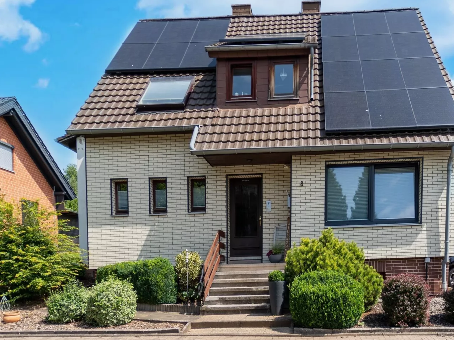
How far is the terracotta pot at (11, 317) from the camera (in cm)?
1032.0
